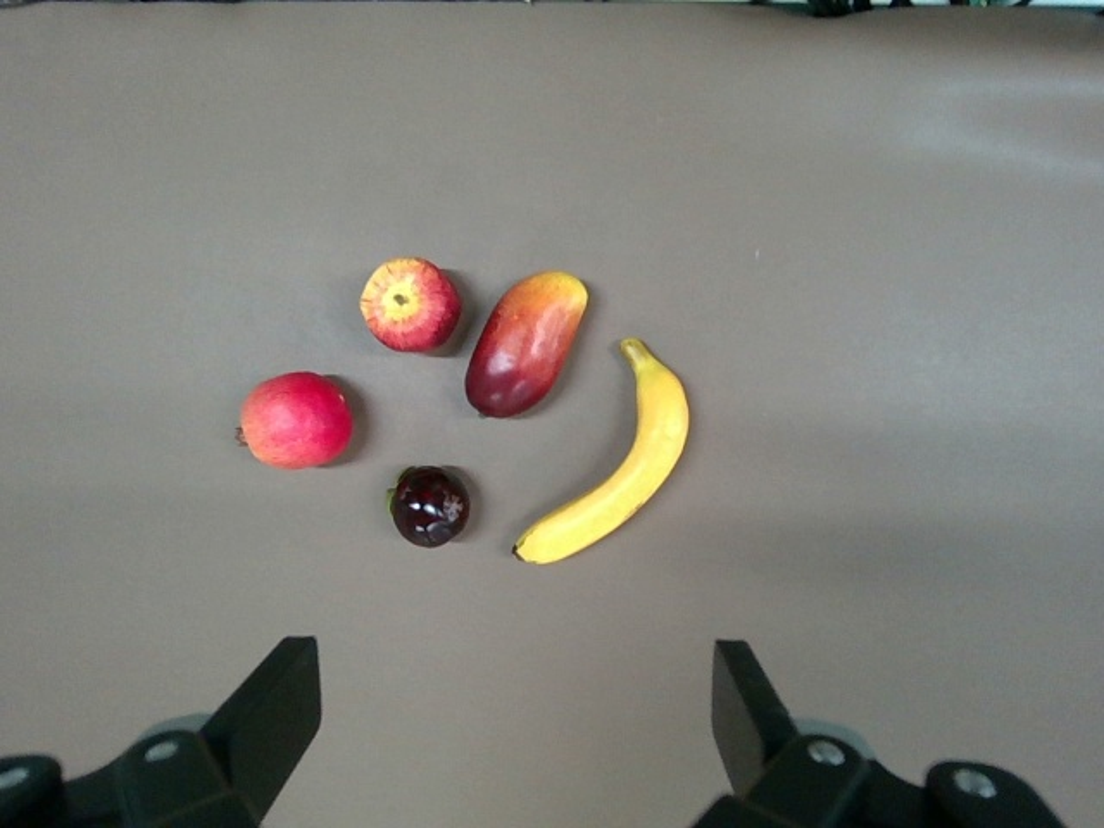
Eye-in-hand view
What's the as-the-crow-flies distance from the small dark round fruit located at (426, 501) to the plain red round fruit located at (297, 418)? 11.2 cm or so.
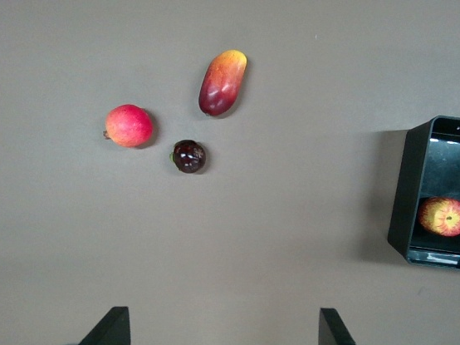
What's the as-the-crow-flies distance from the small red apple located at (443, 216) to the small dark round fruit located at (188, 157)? 45.4 cm or so.
